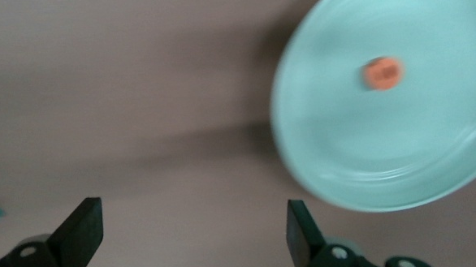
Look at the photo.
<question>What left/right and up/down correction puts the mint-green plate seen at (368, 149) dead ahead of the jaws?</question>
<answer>right: 13.7 centimetres; up: 0.0 centimetres</answer>
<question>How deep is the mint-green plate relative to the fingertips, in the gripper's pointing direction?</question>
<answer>9.7 centimetres</answer>
